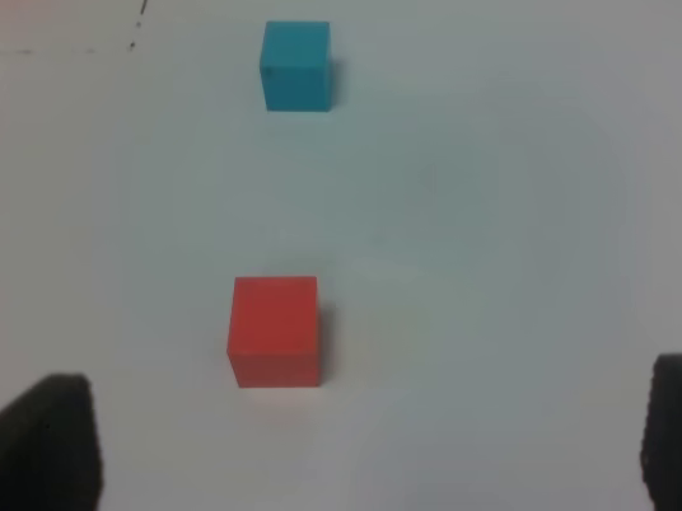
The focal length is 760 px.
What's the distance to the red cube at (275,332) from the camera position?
344 millimeters

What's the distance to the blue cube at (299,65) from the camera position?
452 millimeters

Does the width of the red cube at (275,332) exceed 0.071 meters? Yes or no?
no

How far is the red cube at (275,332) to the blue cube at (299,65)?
177 millimeters

